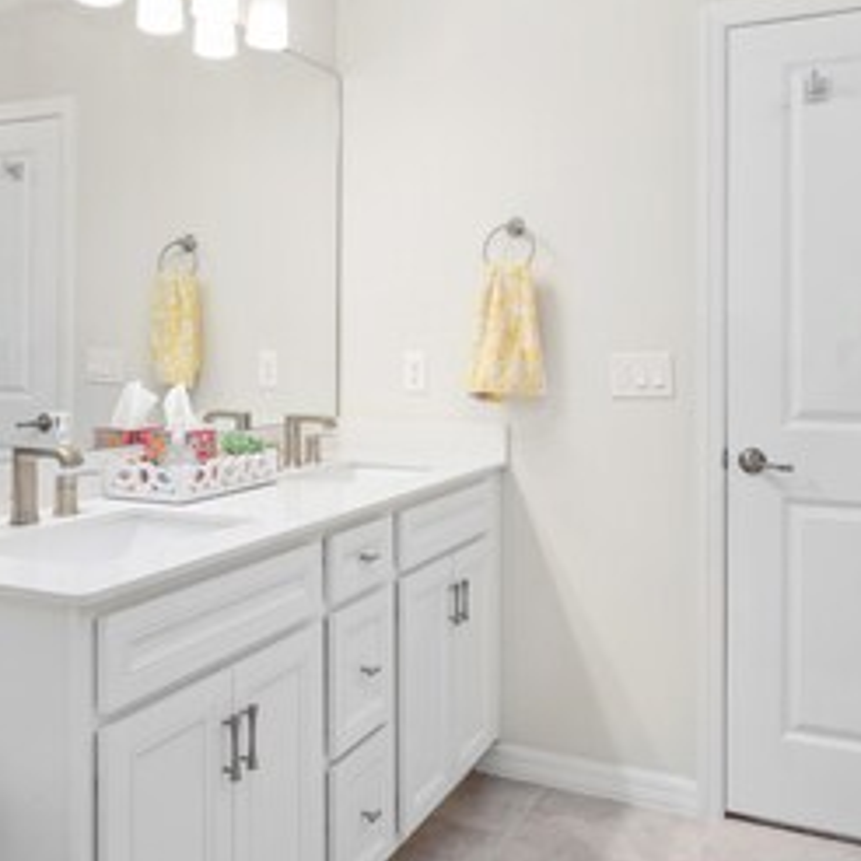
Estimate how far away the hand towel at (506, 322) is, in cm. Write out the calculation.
Endpoints: (507, 260), (506, 400)
Physical size ≈ 36.4 cm
Size in pixels = √((507 - 506)² + (400 - 260)²) = 140 px
Focal length ≈ 1000 px
Distance = focal length · physical size / size in pixels = 1000 · 36.4 / 140 = 260.0 cm
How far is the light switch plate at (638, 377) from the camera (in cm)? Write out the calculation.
Endpoints: (610, 374), (675, 374)
Physical size ≈ 16.7 cm
Size in pixels = 675 - 610 = 65 px
Distance = focal length · physical size / size in pixels = 1000 · 16.7 / 65 = 256.9 cm
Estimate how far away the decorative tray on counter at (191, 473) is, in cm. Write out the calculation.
Endpoints: (101, 486), (279, 472)
Physical size ≈ 37.1 cm
Size in pixels = √((279 - 101)² + (486 - 472)²) = 179 px
Distance = focal length · physical size / size in pixels = 1000 · 37.1 / 179 = 207.3 cm
